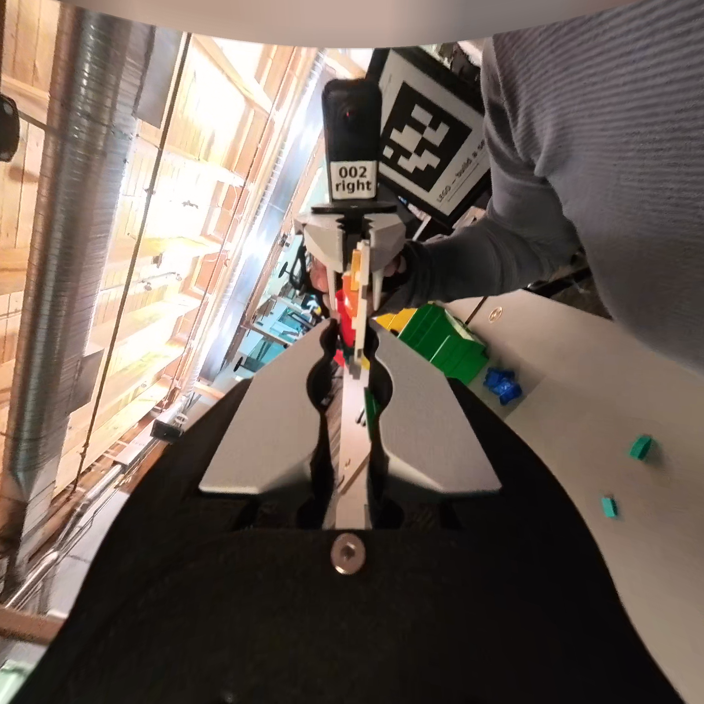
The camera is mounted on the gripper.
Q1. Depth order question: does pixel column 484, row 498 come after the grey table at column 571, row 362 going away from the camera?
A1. no

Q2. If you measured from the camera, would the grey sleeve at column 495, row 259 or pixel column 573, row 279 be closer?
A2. grey sleeve at column 495, row 259

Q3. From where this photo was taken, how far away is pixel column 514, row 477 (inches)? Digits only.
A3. 2.6

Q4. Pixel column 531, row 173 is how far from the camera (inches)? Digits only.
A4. 11.4

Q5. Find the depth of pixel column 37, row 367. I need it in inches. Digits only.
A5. 92.2

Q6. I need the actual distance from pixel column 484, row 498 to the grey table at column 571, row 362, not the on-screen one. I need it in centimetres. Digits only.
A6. 42.5

